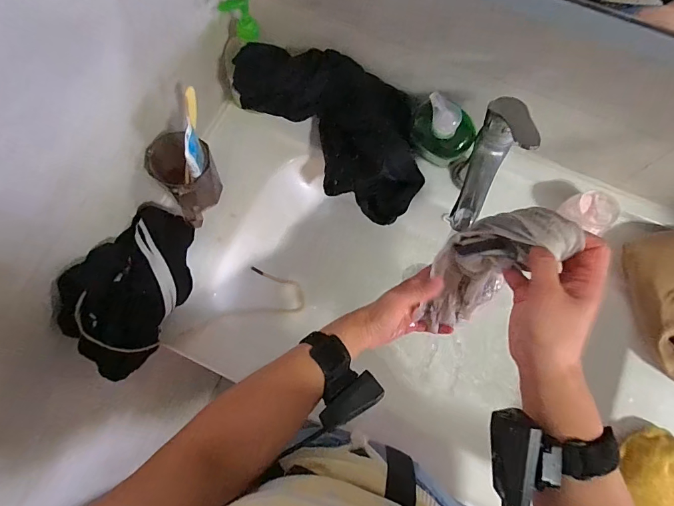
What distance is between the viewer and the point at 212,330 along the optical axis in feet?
1.79

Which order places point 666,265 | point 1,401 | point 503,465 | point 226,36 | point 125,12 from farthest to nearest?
point 226,36 → point 666,265 → point 1,401 → point 125,12 → point 503,465

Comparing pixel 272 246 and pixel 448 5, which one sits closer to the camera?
pixel 448 5

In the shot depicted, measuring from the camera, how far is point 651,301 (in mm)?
498

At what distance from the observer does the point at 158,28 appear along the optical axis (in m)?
0.43

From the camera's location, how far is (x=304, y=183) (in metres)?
0.64

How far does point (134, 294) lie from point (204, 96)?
0.993 ft

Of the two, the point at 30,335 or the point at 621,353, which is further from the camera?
the point at 621,353

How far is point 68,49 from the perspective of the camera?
13.88 inches

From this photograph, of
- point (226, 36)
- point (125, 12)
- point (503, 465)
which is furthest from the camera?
point (226, 36)

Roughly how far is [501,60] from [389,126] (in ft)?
0.50

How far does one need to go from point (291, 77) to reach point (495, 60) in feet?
0.85

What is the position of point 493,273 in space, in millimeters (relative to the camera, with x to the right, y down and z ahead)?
(169, 23, 422)

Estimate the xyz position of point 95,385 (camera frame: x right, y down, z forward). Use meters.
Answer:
(-0.365, 0.200, 0.591)

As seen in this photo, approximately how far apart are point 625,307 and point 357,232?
402mm

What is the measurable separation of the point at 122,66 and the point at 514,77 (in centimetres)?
43.8

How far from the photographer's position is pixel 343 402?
16.00 inches

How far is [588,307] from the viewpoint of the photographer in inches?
12.49

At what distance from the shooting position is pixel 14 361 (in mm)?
441

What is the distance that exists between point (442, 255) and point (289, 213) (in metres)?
0.30

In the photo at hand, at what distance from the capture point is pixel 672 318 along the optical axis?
0.49 m

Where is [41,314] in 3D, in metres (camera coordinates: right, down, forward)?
(-0.341, 0.071, 0.451)

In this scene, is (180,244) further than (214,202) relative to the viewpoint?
No
